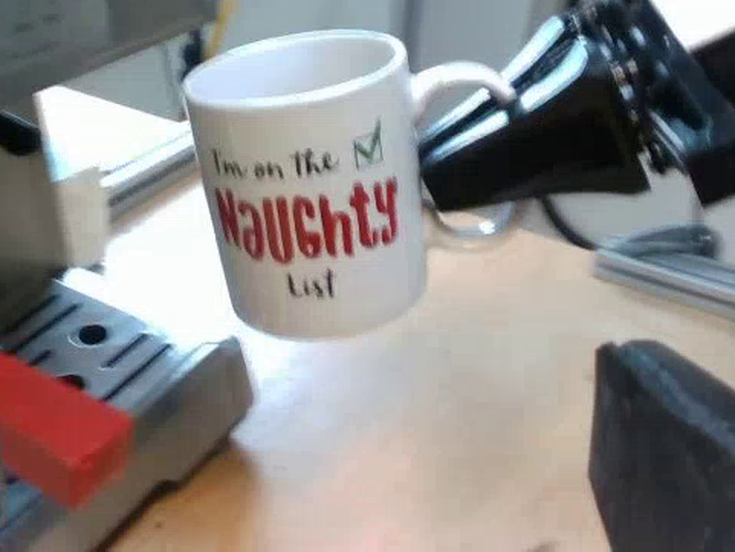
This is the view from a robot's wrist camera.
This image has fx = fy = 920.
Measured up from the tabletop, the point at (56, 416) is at 19.4 cm.
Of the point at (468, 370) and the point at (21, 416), the point at (468, 370) is lower.
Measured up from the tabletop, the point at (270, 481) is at 0.0 cm.
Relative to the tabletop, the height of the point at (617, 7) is 26.0 cm.
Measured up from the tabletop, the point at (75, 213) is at 5.1 cm.
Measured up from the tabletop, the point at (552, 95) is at 23.7 cm.
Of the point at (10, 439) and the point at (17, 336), the point at (17, 336) is lower.
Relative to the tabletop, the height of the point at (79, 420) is 19.4 cm.
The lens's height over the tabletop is 35.1 cm.
